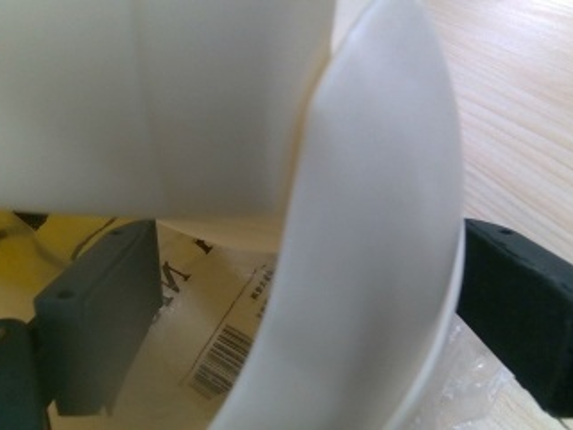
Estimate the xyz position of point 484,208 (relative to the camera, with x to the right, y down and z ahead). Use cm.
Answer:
(11.8, -0.4, 23.8)

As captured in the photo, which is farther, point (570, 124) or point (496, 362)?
point (570, 124)

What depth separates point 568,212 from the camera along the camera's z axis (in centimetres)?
23.2

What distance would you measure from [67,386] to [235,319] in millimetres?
142

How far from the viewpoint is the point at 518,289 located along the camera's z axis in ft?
0.262

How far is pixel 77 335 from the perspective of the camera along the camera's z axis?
63mm

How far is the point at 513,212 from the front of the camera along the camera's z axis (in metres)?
0.235

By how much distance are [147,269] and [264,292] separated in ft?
0.414

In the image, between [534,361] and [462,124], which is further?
[462,124]

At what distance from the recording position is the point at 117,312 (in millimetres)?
75

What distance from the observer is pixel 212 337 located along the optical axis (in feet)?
0.655

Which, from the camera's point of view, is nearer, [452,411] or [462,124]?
[452,411]

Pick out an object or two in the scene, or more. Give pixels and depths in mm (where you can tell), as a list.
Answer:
- lid [113, 88]
- barcode [222, 355]: 195 mm

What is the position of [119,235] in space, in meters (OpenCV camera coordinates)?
(-0.039, 0.005, 0.088)

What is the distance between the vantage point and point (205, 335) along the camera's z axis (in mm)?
200

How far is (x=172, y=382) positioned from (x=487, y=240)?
16.2 cm

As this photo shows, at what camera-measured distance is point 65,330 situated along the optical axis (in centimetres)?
6.2

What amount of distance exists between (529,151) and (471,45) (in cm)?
11.5
